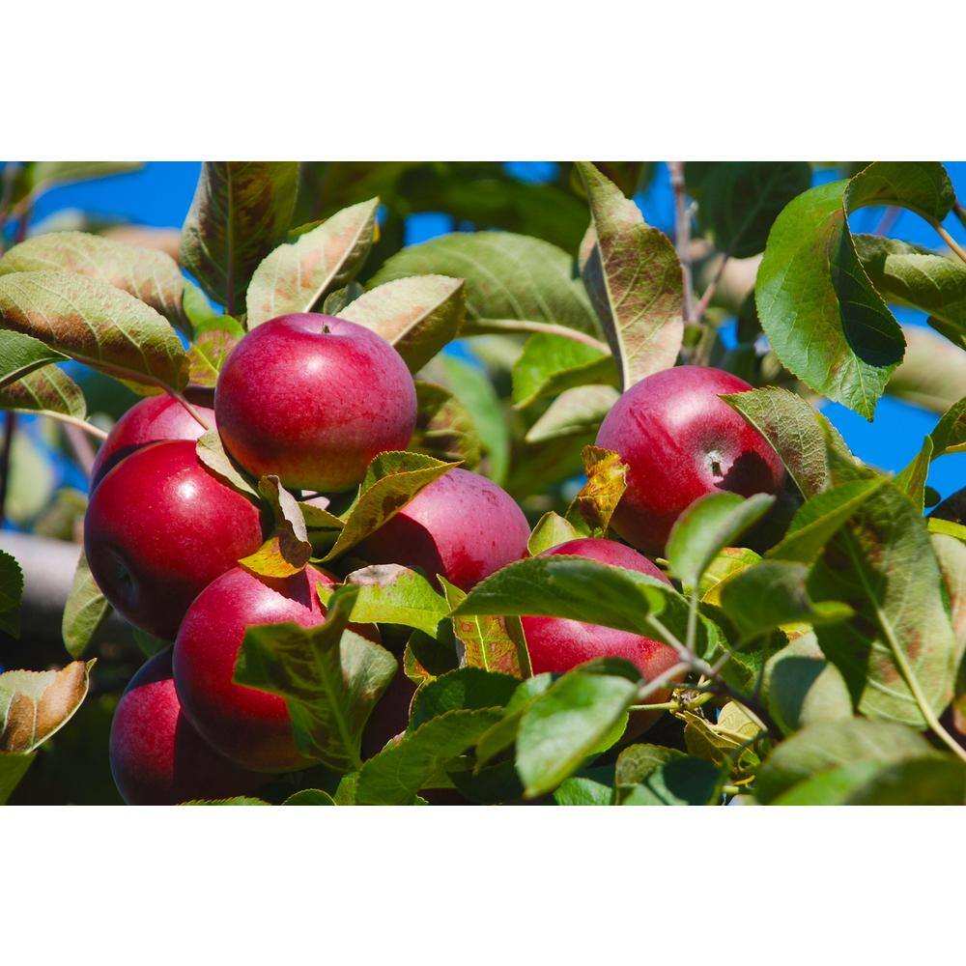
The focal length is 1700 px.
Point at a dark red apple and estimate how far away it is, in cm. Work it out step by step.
Pixel: (218, 654)
Edge pixels: (234, 760), (249, 573)
Size in pixels = sqrt((249 - 234)**2 + (760 - 573)**2) = 188 px
Physical size ~ 6.6 cm
Depth = focal length * physical size / size in pixels = 1700 * 6.6 / 188 = 59.7 cm
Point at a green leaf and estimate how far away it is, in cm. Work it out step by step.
Pixel: (586, 597)
Edge pixels: (478, 583), (716, 628)
Size in pixels = sqrt((716 - 478)**2 + (628 - 583)**2) = 242 px
Physical size ~ 7.2 cm
Depth = focal length * physical size / size in pixels = 1700 * 7.2 / 242 = 50.6 cm
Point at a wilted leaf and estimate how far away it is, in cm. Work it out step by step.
Pixel: (838, 285)
Edge pixels: (811, 387), (871, 165)
Size in pixels = sqrt((871 - 811)**2 + (387 - 165)**2) = 230 px
Physical size ~ 8.4 cm
Depth = focal length * physical size / size in pixels = 1700 * 8.4 / 230 = 62.1 cm
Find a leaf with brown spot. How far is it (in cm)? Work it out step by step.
Pixel: (633, 281)
Edge pixels: (586, 161), (654, 372)
Size in pixels = sqrt((654 - 586)**2 + (372 - 161)**2) = 222 px
Physical size ~ 9.5 cm
Depth = focal length * physical size / size in pixels = 1700 * 9.5 / 222 = 72.7 cm
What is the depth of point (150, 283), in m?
0.74
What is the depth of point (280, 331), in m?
0.64
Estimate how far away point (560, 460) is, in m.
1.04
